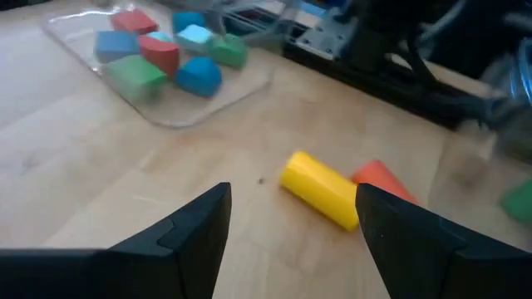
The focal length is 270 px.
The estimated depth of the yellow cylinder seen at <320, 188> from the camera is 182 mm.
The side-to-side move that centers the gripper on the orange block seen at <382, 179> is 71 mm to the right.
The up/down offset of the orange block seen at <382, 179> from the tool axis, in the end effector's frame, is 29 mm down.
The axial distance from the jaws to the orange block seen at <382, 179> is 78 mm.
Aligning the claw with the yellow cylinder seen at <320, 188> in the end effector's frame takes 25 mm to the right and 30 mm down.
